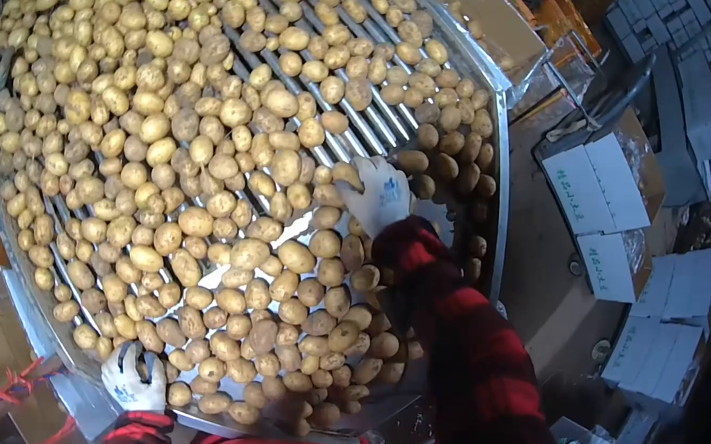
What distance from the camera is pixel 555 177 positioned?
129.2 centimetres

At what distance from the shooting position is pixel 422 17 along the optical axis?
0.574 meters

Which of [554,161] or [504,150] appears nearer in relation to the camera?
[504,150]

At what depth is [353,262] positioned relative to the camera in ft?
1.749

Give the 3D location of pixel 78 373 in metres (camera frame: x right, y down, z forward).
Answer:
(-0.462, 0.297, 0.385)

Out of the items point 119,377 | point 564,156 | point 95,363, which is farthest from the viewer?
point 564,156

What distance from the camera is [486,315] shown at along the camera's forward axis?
0.342 metres

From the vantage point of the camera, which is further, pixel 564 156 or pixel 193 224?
pixel 564 156

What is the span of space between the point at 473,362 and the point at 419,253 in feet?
0.521

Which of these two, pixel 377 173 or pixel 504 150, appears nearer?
pixel 377 173

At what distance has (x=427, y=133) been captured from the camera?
0.569 m

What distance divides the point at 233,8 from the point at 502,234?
0.655m

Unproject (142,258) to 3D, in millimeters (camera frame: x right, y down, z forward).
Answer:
(-321, 65, 430)

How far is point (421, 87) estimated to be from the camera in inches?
22.51

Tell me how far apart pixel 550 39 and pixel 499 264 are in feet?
3.225

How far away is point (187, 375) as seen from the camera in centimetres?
48.4

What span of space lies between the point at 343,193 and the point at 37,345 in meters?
0.695

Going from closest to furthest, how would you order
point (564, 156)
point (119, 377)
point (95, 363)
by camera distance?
1. point (119, 377)
2. point (95, 363)
3. point (564, 156)

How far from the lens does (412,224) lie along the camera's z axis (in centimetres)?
44.7

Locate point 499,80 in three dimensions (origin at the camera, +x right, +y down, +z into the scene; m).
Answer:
(0.320, -0.280, 0.606)

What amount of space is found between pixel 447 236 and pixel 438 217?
0.142 ft

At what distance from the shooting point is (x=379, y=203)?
45.6 cm

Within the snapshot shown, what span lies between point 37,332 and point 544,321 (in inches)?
81.56
